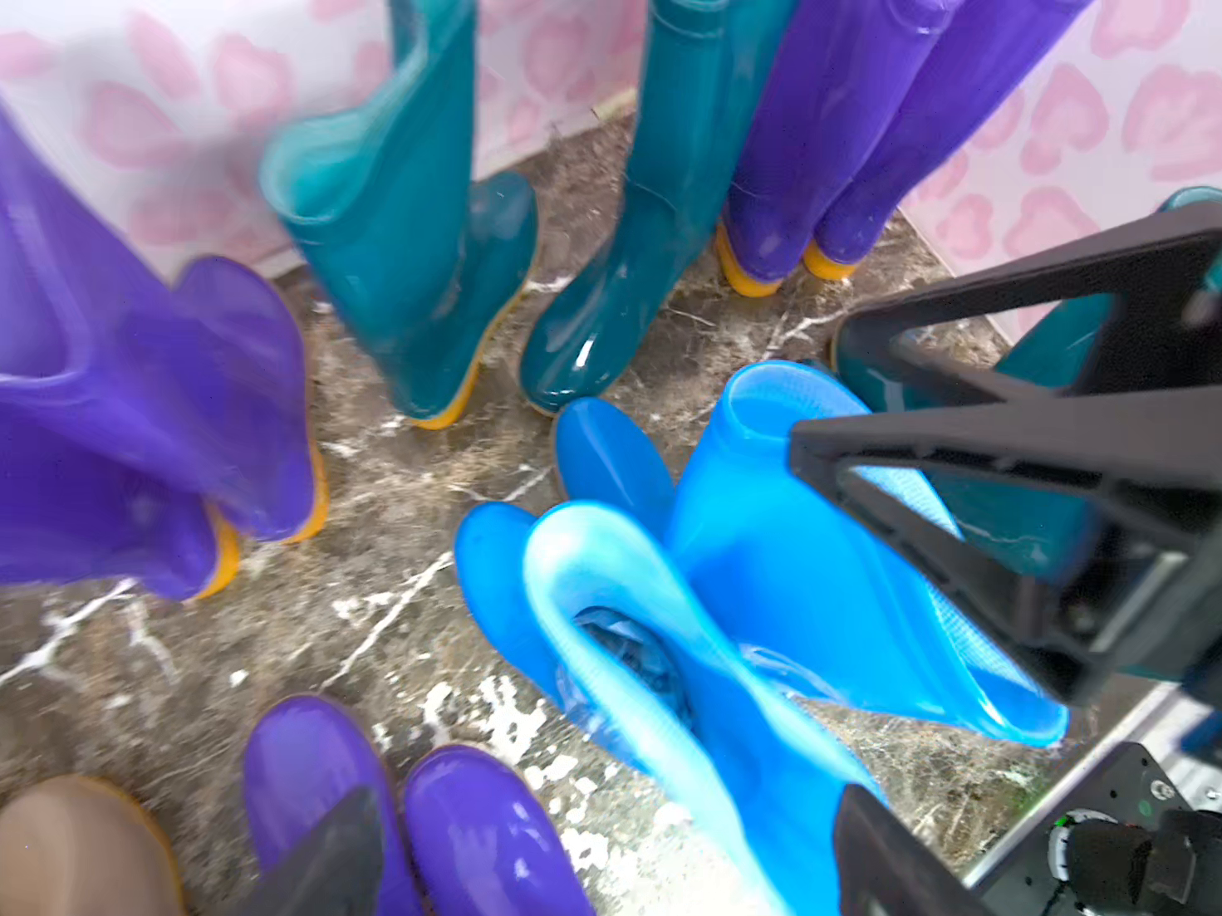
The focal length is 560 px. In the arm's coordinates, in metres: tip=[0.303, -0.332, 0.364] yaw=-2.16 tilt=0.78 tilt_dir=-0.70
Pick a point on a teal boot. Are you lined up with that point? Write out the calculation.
Teal boot: pixel (415, 243)
Where the gripper would land if lowered vertically: (556, 713)
Gap right in the picture ≈ -0.083 m
Gap up in the picture ≈ 0.223 m
Picture right, in the arm's axes = (cos(yaw), sin(yaw)) = (cos(-2.16), sin(-2.16)) = (-0.556, -0.831)
Picture up, in the arm's axes = (-sin(yaw), cos(yaw)) = (0.831, -0.556)
Move = gap right * picture right + gap up * picture up = -0.083 * (-0.556, -0.831) + 0.223 * (0.831, -0.556) = (0.231, -0.055) m
New position = tip + move = (0.303, -0.332) + (0.231, -0.055) = (0.534, -0.387) m
Distance to move = sqrt(0.231^2 + (-0.055)^2) = 0.237 m
Lined up (within 0.02 m)? 0.237 >= 0.02, so no
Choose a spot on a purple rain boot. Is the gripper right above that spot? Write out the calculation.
Purple rain boot: pixel (166, 375)
Where the gripper would land if lowered vertically: (556, 713)
Gap right in the picture ≈ -0.198 m
Gap up in the picture ≈ 0.155 m
Picture right, in the arm's axes = (cos(yaw), sin(yaw)) = (cos(-2.16), sin(-2.16)) = (-0.556, -0.831)
Picture up, in the arm's axes = (-sin(yaw), cos(yaw)) = (0.831, -0.556)
Move = gap right * picture right + gap up * picture up = -0.198 * (-0.556, -0.831) + 0.155 * (0.831, -0.556) = (0.239, 0.078) m
New position = tip + move = (0.303, -0.332) + (0.239, 0.078) = (0.542, -0.254) m
Distance to move = sqrt(0.239^2 + 0.078^2) = 0.251 m
Lined up (within 0.02 m)? 0.251 >= 0.02, so no
